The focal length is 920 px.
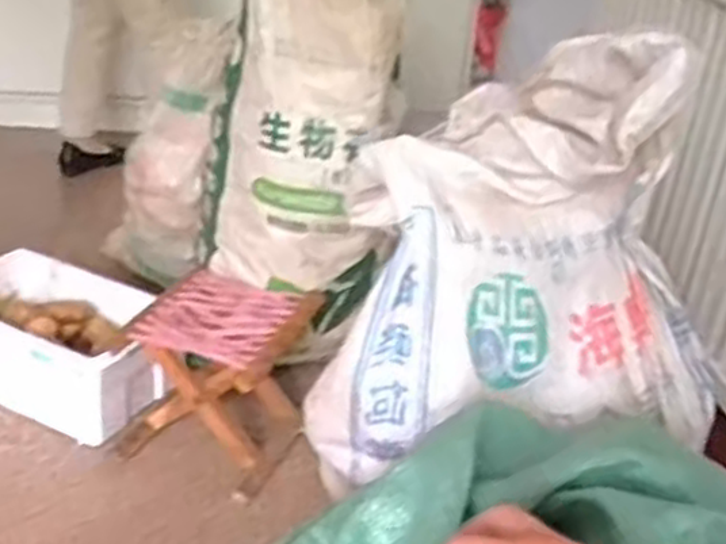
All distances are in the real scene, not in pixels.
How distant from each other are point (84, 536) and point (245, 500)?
24.3 cm

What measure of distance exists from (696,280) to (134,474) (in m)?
0.990

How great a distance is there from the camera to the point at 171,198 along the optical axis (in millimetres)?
1759

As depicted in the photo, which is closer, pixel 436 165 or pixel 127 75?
pixel 436 165

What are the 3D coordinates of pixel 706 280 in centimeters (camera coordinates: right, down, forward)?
(57.4, 1.5, 154.9)

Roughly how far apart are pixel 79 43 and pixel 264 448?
4.517ft

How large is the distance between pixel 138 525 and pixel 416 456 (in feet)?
2.857

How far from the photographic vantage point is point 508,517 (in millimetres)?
516

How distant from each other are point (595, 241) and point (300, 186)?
0.662m

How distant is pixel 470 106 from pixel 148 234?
1077mm

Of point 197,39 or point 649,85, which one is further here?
point 197,39

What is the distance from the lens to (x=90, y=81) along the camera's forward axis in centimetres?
249.5

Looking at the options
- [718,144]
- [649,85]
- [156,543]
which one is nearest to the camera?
[649,85]

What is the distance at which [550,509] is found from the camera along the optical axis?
0.639 metres

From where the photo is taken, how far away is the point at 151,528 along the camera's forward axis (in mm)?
1369

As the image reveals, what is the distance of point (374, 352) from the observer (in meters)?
0.810

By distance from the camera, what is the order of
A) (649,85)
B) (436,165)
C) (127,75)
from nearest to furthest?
(649,85), (436,165), (127,75)

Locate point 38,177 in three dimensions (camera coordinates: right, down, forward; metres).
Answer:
(-0.937, -0.272, 2.639)

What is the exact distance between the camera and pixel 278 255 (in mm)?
1523

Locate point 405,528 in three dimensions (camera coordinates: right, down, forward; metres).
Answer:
(0.028, 0.167, 0.599)

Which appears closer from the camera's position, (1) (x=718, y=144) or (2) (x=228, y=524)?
(2) (x=228, y=524)

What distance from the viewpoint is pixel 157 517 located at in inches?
54.63

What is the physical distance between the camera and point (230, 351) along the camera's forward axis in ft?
4.550
